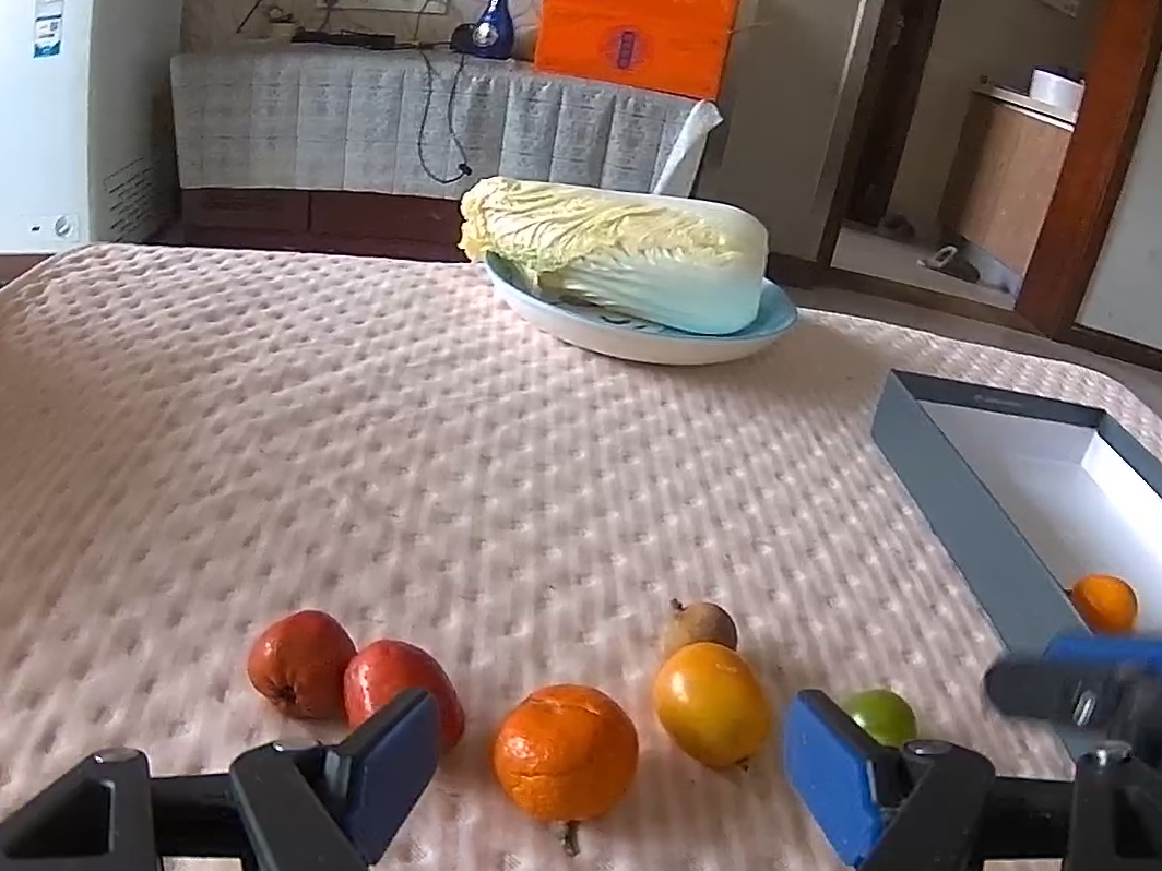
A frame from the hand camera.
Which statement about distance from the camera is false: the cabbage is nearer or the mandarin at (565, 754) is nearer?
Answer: The cabbage is nearer.
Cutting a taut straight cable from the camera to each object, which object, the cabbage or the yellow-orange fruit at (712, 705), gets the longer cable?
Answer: The cabbage.
